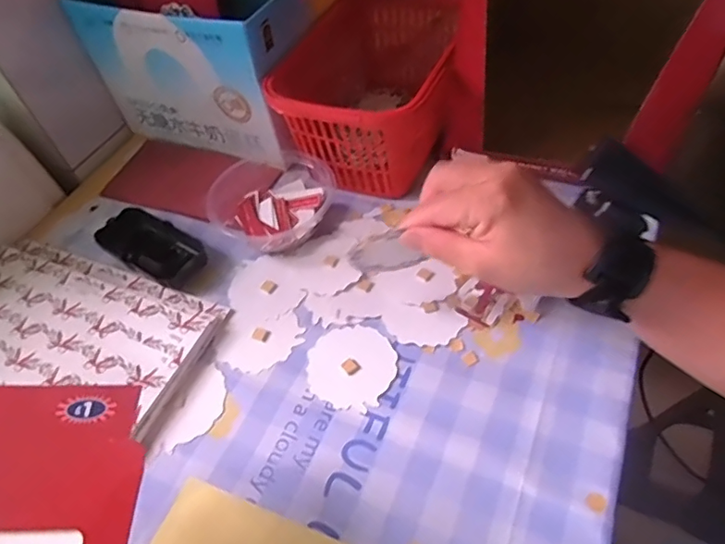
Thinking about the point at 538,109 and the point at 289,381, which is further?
the point at 538,109

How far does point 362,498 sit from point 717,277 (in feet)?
0.862

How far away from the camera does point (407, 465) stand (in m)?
0.347

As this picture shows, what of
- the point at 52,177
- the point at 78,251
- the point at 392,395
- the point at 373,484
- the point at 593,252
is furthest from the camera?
the point at 52,177

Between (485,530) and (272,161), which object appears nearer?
(485,530)

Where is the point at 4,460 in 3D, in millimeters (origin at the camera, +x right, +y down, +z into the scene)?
(-175, 92, 252)

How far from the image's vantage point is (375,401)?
0.378m

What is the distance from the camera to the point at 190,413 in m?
0.388

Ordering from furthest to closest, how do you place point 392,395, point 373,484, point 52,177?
point 52,177 > point 392,395 > point 373,484

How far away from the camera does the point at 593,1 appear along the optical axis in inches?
20.61

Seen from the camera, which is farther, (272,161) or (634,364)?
(272,161)

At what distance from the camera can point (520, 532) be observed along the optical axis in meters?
0.315

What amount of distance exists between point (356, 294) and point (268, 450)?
0.468 ft

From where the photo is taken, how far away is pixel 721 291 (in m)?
0.317

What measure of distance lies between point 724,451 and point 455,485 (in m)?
0.492

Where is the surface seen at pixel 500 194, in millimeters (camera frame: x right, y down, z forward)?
(78, -44, 291)

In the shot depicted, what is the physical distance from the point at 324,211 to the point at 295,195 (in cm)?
4.2

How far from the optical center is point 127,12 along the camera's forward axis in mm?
470

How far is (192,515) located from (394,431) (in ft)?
0.475

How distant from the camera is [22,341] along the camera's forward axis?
0.429 meters

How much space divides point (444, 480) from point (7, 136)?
0.516 m

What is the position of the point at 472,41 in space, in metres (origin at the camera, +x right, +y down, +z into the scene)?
(0.088, -0.186, 0.416)

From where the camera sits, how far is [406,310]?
0.421m
